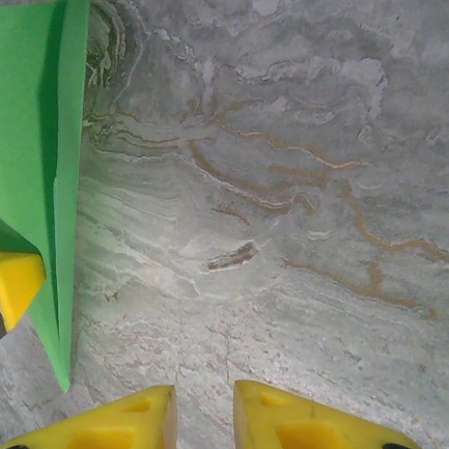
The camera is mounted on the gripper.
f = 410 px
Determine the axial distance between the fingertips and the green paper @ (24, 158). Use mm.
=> About 118 mm.
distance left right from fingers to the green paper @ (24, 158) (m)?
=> Should be 0.083 m left.
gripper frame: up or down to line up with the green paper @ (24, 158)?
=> Go up.
